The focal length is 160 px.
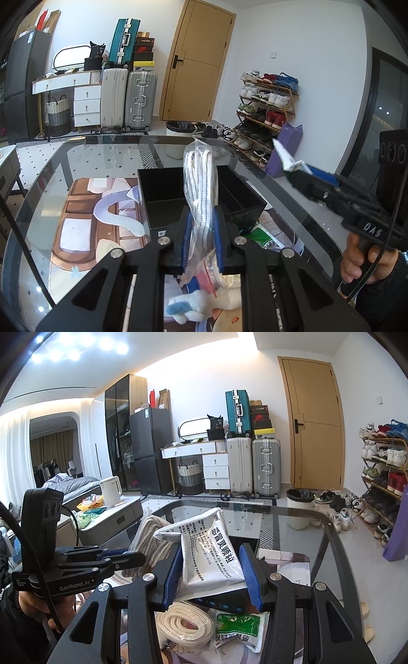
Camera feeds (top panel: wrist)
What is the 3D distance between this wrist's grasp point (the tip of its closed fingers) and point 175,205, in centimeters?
16.4

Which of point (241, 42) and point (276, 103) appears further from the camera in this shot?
point (241, 42)

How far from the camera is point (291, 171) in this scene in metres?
0.130

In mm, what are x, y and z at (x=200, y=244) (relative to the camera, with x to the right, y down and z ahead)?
(-2, 60, 116)

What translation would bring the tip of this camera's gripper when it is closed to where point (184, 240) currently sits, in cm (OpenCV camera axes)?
(-1.0, 0.5, -4.8)

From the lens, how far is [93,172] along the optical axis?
0.307 m

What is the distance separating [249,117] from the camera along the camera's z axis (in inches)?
65.58

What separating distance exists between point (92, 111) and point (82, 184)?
5.464ft

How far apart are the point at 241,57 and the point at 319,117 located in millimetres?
1537

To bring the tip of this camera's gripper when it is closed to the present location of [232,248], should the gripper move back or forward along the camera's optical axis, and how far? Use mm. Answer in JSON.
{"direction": "back", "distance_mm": 54}

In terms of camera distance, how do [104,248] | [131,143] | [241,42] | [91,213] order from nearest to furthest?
[104,248] → [91,213] → [131,143] → [241,42]

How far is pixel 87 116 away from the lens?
137.4cm

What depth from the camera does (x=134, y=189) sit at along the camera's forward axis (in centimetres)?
29.5

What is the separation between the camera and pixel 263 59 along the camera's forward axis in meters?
1.580

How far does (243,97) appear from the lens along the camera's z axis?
1.703 metres

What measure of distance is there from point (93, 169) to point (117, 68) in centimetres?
159.2

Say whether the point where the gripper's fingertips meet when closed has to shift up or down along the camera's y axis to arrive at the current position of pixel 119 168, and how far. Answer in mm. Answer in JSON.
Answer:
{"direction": "up", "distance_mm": 39}

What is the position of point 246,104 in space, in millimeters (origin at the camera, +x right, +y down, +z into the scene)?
(530, -796, 1749)

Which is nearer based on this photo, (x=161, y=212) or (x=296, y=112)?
(x=161, y=212)

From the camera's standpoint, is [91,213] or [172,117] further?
[172,117]

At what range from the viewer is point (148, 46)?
1.372 m

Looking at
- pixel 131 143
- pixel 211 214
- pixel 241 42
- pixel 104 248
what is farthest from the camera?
pixel 241 42

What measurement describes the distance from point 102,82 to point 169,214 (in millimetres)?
1774

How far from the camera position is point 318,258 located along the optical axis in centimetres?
21.8

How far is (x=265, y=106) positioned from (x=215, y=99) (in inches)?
48.50

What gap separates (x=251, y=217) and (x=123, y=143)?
45.1cm

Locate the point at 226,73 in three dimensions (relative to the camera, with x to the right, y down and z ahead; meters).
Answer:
(0.381, -1.615, 2.256)
